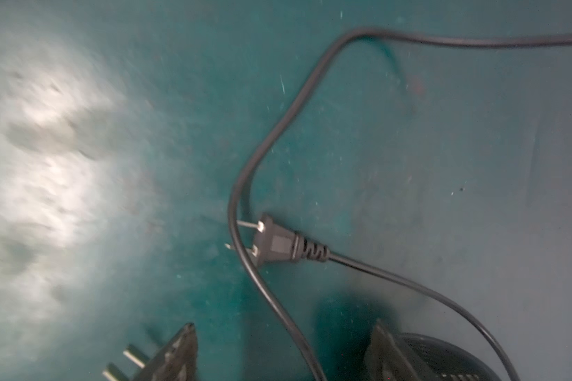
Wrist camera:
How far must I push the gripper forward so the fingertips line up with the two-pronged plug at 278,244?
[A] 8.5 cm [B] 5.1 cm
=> B
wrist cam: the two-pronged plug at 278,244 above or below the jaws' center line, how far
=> up 0.6 cm
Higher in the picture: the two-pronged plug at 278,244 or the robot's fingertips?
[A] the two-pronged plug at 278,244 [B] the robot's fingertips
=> A
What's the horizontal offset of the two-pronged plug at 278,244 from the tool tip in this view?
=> left 0.2 cm
